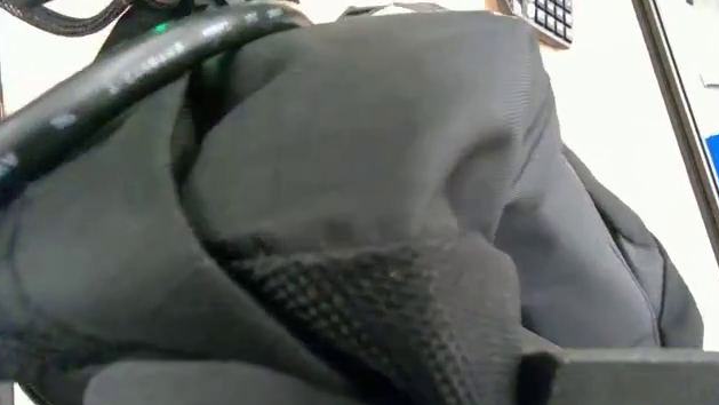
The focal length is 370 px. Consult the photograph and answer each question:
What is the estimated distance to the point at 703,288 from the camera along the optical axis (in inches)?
17.52

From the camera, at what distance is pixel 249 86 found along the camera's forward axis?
71 millimetres

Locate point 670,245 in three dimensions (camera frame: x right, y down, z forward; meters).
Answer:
(0.377, 0.052, 0.443)

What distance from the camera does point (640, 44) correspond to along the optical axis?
514 millimetres

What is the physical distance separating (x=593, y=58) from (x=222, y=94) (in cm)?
54.5

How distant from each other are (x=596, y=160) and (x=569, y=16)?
0.18 metres

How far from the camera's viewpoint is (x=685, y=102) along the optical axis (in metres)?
0.49

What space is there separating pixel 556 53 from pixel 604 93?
0.269ft

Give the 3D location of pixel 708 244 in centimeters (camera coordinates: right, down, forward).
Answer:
(44.2, 5.3, 46.5)

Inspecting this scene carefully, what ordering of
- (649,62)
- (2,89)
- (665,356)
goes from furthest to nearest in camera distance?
1. (649,62)
2. (2,89)
3. (665,356)

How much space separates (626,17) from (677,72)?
10.2 cm

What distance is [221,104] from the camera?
0.233 feet

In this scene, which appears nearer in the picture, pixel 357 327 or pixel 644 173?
pixel 357 327

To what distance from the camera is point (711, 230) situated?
47.0 centimetres

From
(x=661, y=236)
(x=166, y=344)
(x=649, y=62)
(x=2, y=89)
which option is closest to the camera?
(x=166, y=344)

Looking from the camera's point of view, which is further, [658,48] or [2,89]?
[658,48]

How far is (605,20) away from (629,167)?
211 millimetres

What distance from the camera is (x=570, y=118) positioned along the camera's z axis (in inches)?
17.28

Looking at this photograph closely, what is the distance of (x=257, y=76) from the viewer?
0.233 feet

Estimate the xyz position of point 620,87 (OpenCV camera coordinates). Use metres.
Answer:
(0.339, -0.149, 0.478)

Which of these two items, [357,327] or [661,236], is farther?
[661,236]

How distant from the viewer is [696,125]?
0.48m
